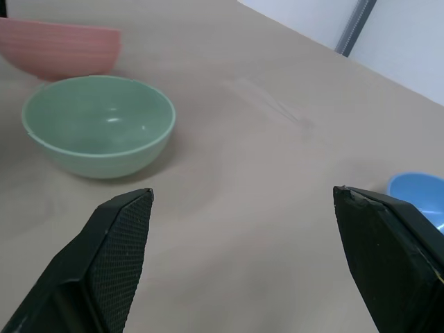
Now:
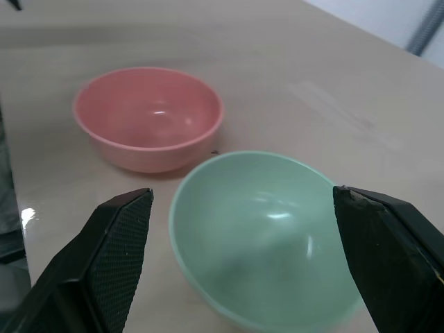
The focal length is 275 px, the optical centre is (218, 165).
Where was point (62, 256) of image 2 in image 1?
on the gripper
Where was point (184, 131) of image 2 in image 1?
[137, 136]
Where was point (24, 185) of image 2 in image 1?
out of view
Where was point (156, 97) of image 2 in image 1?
[107, 105]
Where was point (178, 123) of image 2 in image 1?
[131, 128]
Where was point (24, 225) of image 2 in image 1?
out of view
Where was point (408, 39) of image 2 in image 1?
[338, 42]
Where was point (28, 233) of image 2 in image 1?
out of view
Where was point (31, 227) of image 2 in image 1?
out of view
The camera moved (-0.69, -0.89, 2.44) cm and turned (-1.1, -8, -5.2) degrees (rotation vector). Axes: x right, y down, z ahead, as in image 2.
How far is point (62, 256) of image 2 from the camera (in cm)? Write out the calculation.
In image 1: it moves with the camera, so can't triangulate
Depth by eye: about 6.1 cm
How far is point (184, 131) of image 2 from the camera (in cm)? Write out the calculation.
In image 1: (137, 136)
Lens distortion: small
Corrected for the turn = (137, 136) rotated by (1.1, 8, 5.2) degrees = (180, 126)
Parallax in y = 126 - 131 = -5 px, too small to triangulate
Depth by eye: about 29.6 cm
